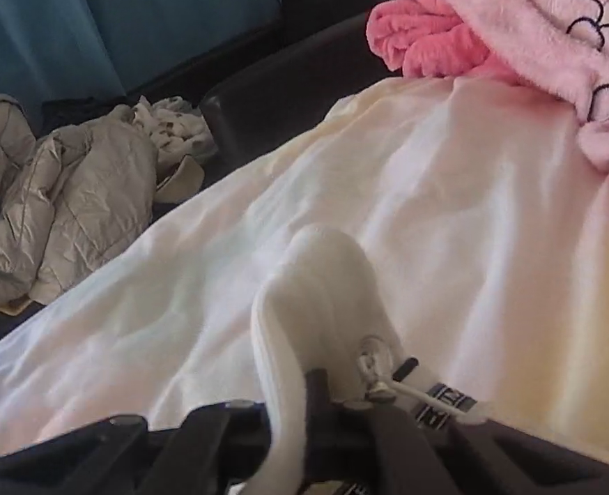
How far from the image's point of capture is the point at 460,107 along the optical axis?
34.7 centimetres

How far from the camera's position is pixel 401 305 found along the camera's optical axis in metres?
0.231

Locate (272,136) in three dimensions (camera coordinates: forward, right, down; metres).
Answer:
(0.830, -0.052, -0.180)

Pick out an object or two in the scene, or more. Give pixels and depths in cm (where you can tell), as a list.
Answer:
- drawstring (383,377)
- grey jacket (31,199): 80.2 cm

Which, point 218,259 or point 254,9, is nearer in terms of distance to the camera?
point 218,259

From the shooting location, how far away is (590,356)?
0.172 m

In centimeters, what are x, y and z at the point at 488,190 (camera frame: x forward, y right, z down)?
(28.0, 10.4, -3.2)

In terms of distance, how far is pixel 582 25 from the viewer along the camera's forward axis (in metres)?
0.321

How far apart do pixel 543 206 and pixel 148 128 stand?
0.919 metres

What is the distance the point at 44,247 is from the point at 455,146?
0.723 meters

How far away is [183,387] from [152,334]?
0.174 ft

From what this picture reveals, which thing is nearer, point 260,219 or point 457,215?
point 457,215

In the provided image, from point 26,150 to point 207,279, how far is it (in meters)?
0.738

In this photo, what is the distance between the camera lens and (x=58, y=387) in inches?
10.12

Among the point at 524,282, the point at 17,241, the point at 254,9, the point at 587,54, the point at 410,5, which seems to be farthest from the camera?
the point at 254,9

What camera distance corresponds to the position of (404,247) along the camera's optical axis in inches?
10.33

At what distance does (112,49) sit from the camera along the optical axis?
126.9 centimetres

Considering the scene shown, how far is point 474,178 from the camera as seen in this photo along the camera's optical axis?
29.3 centimetres
